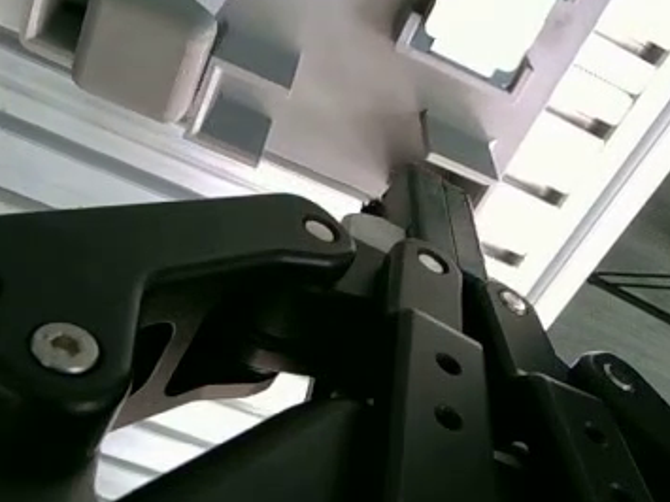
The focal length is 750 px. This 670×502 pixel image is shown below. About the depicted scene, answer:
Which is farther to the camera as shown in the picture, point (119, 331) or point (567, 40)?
point (567, 40)

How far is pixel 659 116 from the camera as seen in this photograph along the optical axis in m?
0.340

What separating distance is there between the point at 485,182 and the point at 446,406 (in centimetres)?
23.6

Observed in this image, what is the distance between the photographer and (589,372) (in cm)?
11.4

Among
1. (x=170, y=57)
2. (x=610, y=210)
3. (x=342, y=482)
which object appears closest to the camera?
(x=342, y=482)

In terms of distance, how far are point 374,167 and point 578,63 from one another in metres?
0.103

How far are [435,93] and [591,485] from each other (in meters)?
0.269

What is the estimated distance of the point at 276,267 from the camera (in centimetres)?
10.3

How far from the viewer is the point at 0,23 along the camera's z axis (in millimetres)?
331

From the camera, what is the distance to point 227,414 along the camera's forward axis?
1.466 ft

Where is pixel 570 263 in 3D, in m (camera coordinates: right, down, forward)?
(0.122, 0.006, 0.383)

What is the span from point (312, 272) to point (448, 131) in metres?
0.238

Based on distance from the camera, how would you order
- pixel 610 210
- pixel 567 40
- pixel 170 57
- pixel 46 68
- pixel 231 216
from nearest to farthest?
pixel 231 216 < pixel 170 57 < pixel 567 40 < pixel 46 68 < pixel 610 210

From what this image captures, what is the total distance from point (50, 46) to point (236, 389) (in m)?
0.225

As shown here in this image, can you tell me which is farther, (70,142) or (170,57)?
(70,142)

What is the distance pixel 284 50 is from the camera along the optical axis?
324 mm

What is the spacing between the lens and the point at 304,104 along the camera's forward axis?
1.108 feet

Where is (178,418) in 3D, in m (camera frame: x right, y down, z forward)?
(-0.093, 0.100, 0.452)

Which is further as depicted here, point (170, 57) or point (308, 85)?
point (308, 85)

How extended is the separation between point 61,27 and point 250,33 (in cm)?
7.5

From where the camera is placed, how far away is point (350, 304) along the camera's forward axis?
4.30 inches

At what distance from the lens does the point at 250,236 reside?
0.103 meters

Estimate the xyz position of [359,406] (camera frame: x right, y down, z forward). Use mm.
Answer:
(3, 18, 89)
